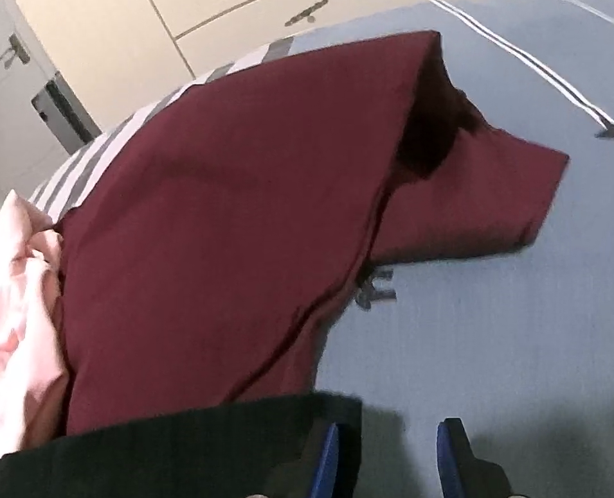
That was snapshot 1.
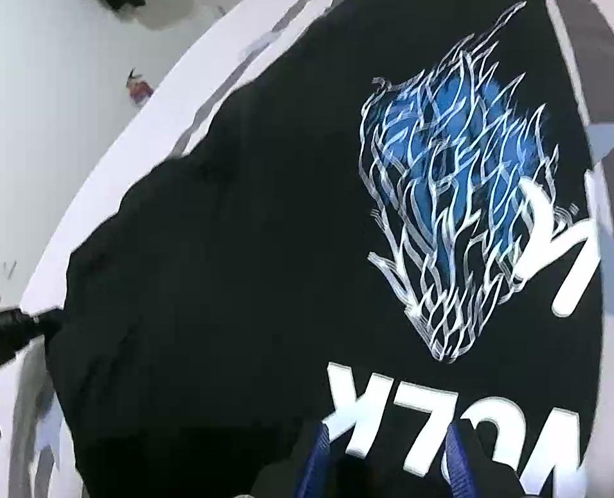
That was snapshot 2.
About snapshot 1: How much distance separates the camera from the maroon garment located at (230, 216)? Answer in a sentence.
The maroon garment located at (230, 216) appears at a camera distance of 0.211 meters.

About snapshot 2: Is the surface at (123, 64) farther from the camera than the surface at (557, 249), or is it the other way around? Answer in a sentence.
Checking the surface at (123, 64) against the surface at (557, 249), the farther from the camera turns out to be the surface at (123, 64).

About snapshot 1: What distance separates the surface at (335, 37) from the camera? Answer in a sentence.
In camera coordinates, the surface at (335, 37) has a depth of 0.505 meters.

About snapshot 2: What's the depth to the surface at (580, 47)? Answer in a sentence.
From the lens, the surface at (580, 47) is about 0.222 meters away.

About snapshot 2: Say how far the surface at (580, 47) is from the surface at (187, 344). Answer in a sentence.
In the real scene, the surface at (580, 47) and the surface at (187, 344) are separated by 0.340 meters, point to point.

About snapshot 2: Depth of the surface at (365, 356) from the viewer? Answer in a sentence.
The surface at (365, 356) has a depth from the camera of 0.163 meters.

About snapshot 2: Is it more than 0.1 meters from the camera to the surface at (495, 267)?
Yes.

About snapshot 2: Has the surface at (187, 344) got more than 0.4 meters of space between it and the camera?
No.

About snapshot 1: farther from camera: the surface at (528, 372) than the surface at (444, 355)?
No.

